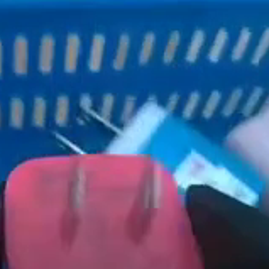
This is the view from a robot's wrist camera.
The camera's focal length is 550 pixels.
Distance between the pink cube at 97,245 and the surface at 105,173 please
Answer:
0.5 inches
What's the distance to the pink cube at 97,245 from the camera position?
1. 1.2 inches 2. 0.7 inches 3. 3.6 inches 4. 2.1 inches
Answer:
3
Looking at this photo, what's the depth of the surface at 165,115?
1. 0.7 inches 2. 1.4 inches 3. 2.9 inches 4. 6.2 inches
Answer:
4
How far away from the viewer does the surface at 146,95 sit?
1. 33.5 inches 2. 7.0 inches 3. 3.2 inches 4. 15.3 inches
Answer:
2
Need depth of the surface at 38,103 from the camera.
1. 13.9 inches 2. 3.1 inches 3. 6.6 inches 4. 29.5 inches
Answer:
3
